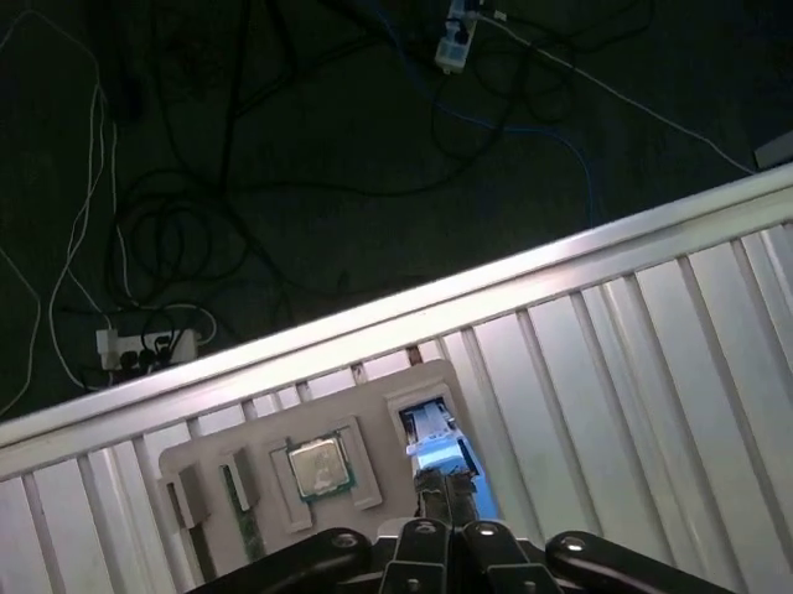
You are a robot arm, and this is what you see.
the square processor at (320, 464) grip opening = 0.03 meters.
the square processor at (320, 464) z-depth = 0.31 meters.
